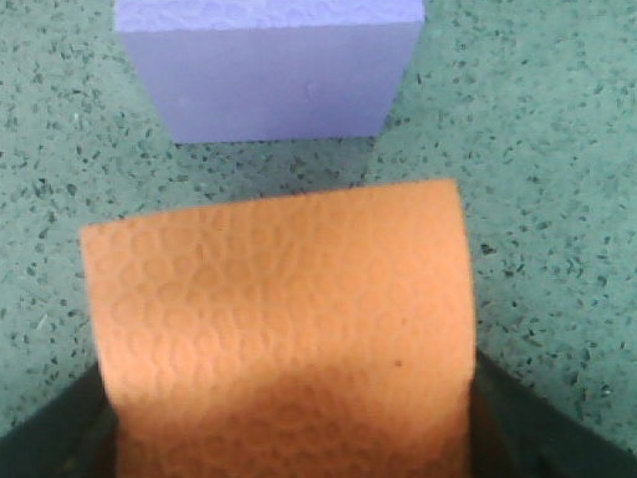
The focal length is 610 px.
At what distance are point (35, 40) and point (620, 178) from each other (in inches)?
6.87

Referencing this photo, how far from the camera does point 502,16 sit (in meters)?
0.187

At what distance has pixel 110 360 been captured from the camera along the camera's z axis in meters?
0.089

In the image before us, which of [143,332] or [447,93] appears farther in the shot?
[447,93]

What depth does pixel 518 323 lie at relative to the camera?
0.167 metres

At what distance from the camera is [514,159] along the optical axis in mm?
177

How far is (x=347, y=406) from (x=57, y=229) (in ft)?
0.362

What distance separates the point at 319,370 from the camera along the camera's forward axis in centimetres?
9.3

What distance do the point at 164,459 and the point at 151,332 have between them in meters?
0.019

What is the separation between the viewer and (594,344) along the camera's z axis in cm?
16.6

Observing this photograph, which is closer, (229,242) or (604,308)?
(229,242)

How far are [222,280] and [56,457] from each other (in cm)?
3.2

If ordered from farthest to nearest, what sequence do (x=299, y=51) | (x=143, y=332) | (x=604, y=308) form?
(x=604, y=308)
(x=299, y=51)
(x=143, y=332)

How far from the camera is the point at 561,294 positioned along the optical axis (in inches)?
6.65

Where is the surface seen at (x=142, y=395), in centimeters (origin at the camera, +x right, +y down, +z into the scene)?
(-2.6, 2.3, 8.9)

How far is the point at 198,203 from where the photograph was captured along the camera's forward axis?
0.559ft

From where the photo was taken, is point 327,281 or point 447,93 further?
point 447,93

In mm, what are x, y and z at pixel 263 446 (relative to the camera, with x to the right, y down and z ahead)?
(-8, 31, 91)

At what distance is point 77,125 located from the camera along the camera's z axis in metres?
0.174

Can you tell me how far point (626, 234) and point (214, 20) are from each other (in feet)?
0.412

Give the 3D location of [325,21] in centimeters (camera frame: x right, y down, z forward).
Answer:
(0.1, -4.2, 11.8)

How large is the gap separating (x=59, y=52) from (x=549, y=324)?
160 mm

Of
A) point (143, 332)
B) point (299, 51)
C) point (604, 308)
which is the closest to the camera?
point (143, 332)
